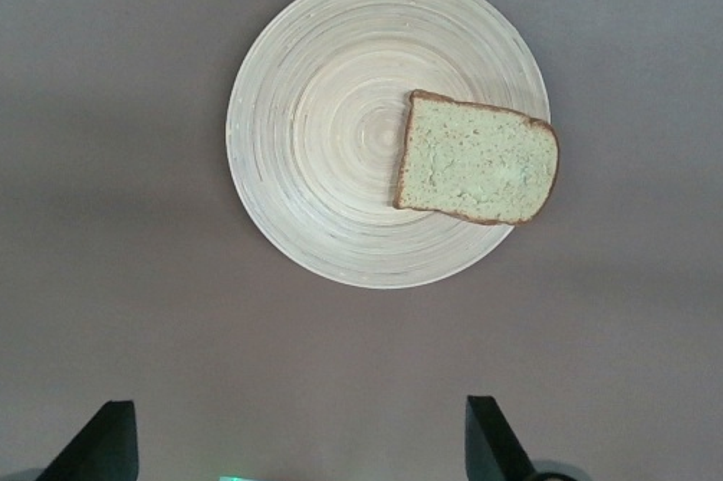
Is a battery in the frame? Nope.
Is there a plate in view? Yep.
